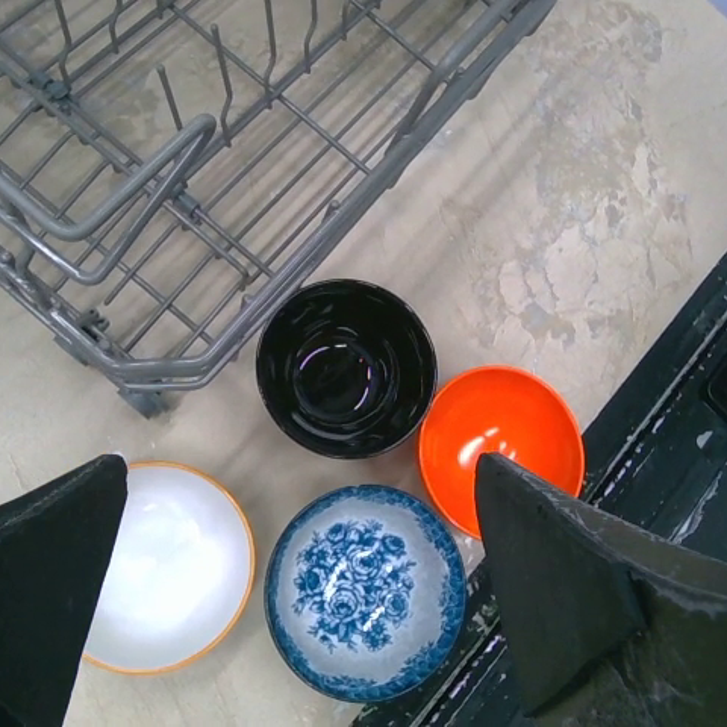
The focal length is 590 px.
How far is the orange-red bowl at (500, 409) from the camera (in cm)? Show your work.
Real span ≈ 10.8 cm
Edge pixels: (423, 475), (571, 412)
Span in the image = √((571 - 423)² + (475 - 412)²) = 161 px
Depth = focal length · real span / span in the image = 590 · 10.8 / 161 = 39.6 cm
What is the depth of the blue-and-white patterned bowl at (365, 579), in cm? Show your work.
Real span ≈ 11.6 cm
Edge pixels: (265, 592), (464, 592)
Span in the image = 464 - 265 = 199 px
Depth = focal length · real span / span in the image = 590 · 11.6 / 199 = 34.4 cm
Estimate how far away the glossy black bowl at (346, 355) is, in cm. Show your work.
Real span ≈ 11.0 cm
Edge pixels: (285, 432), (409, 307)
Span in the image = √((409 - 285)² + (432 - 307)²) = 176 px
Depth = focal length · real span / span in the image = 590 · 11.0 / 176 = 36.9 cm
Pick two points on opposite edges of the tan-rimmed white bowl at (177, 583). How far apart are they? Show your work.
Real span ≈ 10.7 cm
Edge pixels: (155, 673), (203, 474)
Span in the image = √((203 - 155)² + (673 - 474)²) = 205 px
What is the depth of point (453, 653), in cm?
39.6
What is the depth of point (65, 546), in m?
0.113
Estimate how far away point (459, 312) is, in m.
0.449
